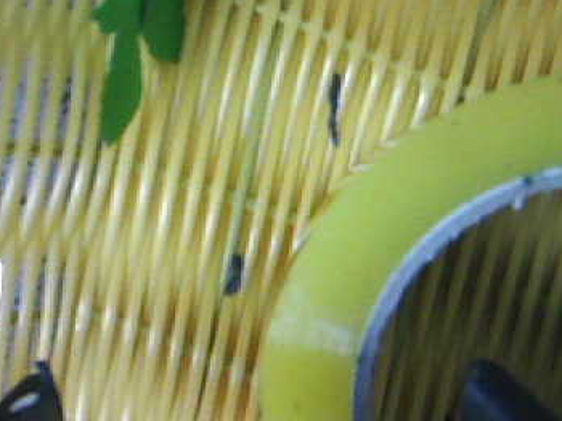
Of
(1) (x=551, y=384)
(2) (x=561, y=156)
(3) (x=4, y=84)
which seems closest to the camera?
(2) (x=561, y=156)

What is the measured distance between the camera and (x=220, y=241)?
0.184 meters

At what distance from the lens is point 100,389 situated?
0.601ft

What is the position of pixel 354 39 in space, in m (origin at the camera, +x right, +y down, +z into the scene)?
(0.017, -0.039, 0.182)

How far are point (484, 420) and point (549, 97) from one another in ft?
0.183

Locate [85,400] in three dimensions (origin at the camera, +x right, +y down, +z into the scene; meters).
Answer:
(-0.046, 0.045, 0.183)

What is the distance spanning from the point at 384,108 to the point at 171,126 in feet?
0.163

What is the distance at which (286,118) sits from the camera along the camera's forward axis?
0.183m

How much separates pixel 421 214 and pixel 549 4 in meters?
0.078

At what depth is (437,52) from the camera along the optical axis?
180mm

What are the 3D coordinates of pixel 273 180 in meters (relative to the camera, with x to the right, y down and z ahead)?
(-0.002, -0.007, 0.184)

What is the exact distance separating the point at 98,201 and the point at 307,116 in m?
0.052

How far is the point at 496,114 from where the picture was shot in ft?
0.424

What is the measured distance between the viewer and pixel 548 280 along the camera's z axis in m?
0.180

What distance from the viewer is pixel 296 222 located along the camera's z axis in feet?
0.601

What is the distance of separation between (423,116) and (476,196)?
2.15 inches

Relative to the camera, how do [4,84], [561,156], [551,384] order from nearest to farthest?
1. [561,156]
2. [4,84]
3. [551,384]

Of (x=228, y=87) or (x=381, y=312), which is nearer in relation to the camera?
(x=381, y=312)

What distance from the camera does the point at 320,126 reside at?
18.2 centimetres

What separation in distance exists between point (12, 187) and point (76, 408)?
56 mm

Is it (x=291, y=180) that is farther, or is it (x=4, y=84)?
(x=291, y=180)

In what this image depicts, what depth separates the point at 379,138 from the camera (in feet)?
0.598

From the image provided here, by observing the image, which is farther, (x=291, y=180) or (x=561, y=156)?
(x=291, y=180)
